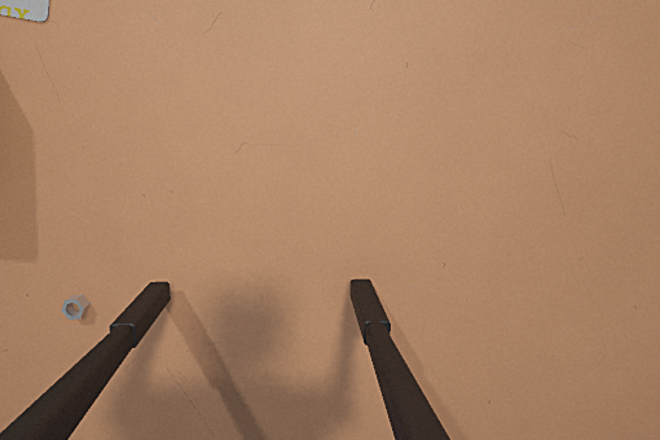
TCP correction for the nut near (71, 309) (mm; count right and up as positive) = [-89, -13]
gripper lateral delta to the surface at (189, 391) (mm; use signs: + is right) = -36
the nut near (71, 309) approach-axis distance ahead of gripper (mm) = 6
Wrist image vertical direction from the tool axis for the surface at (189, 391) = down
